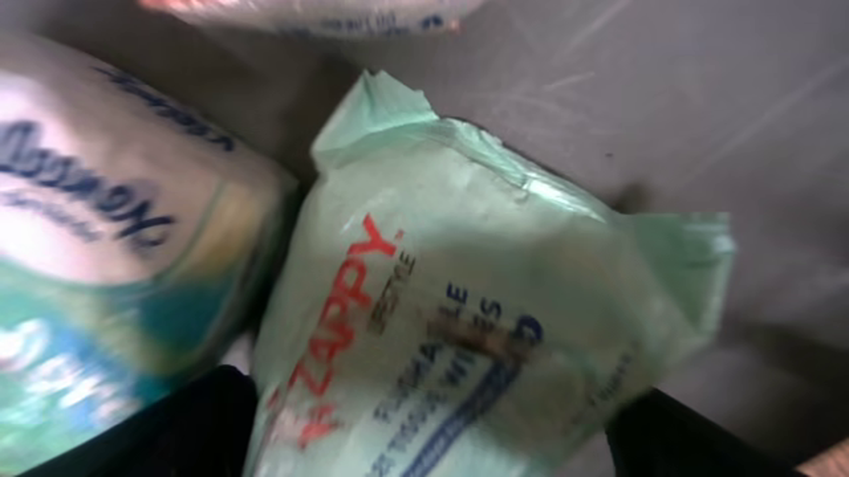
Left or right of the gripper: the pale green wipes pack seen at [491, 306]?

Right

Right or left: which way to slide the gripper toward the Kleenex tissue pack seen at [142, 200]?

Left

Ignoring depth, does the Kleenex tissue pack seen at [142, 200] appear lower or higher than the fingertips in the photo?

Higher

